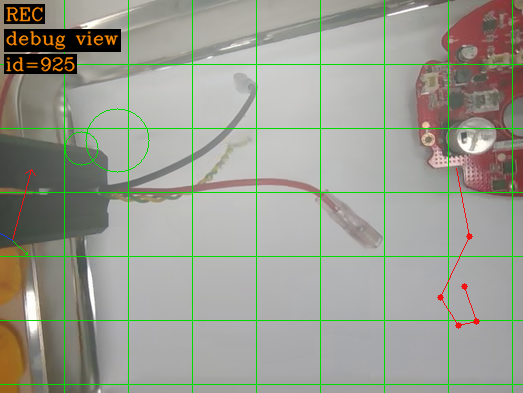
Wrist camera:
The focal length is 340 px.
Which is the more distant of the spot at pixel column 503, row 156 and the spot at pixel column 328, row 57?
the spot at pixel column 328, row 57
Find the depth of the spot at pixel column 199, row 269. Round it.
8 inches
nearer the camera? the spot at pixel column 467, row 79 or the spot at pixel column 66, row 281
the spot at pixel column 467, row 79
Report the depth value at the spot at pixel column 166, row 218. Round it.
8 inches
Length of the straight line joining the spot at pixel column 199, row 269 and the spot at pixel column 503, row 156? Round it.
7 inches
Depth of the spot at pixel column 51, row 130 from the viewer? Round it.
8 inches
